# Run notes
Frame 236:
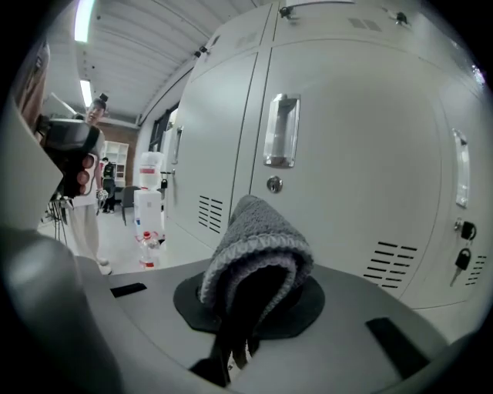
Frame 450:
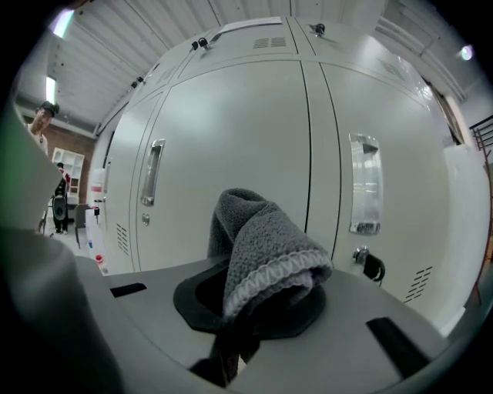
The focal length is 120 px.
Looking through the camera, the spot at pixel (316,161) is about 9.9 cm away.
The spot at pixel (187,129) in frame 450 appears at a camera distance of 13.9 cm.
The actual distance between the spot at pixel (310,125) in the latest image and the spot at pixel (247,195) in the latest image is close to 9.9 cm.
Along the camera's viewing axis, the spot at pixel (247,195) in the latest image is 11.9 cm out.
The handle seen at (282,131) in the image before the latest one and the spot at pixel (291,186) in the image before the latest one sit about 7.3 cm from each other.
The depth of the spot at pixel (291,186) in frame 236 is 13.6 cm.
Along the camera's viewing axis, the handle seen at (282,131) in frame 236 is 13.8 cm out.
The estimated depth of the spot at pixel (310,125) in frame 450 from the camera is 10.3 cm.
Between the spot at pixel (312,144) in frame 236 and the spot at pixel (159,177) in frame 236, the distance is 167.1 cm.
